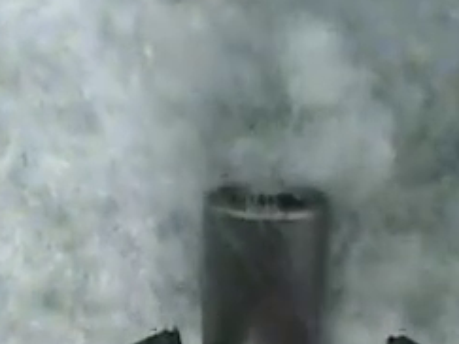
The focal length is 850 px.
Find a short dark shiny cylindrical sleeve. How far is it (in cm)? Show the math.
Position in the image: (265, 303)
Edge pixels: (203, 310), (324, 317)
Apparent span = sqrt((324 - 203)^2 + (317 - 310)^2) = 121 px
Real span ≈ 1.8 cm
Depth = focal length * real span / apparent span = 850 * 1.8 / 121 = 12.6 cm
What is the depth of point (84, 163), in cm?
12.9
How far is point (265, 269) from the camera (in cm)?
12.1
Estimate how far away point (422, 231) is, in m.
0.13
